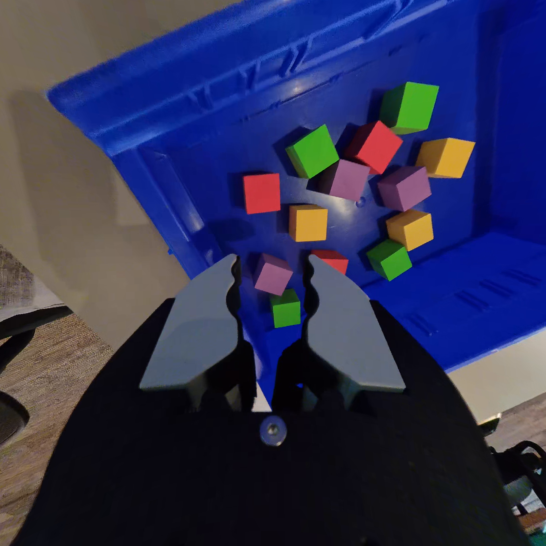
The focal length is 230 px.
What's the distance from my viewpoint to the spot at (160, 298)? Report lengths in m. No need to be exact. Digits only. 0.21
What's the distance from my viewpoint to the spot at (535, 161)? Report lengths in m. No need to be exact. Digits only. 0.18
What's the distance from my viewpoint to the spot at (342, 383)? Report lengths in m. No need to be exact. Digits only. 0.06
What's the distance from my viewpoint to the spot at (254, 187)? Report lengths in m. No need to be exact. Digits only. 0.16
